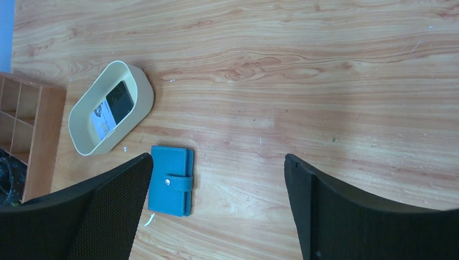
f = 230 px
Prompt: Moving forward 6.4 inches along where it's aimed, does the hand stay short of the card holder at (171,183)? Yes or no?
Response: No.

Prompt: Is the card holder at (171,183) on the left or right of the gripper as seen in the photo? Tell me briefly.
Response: My answer: left.

